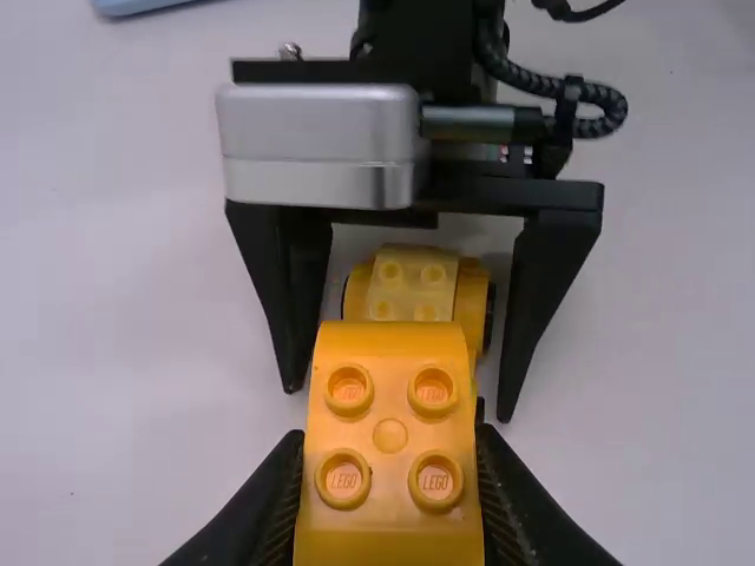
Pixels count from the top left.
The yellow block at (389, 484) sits 8 cm from the camera.
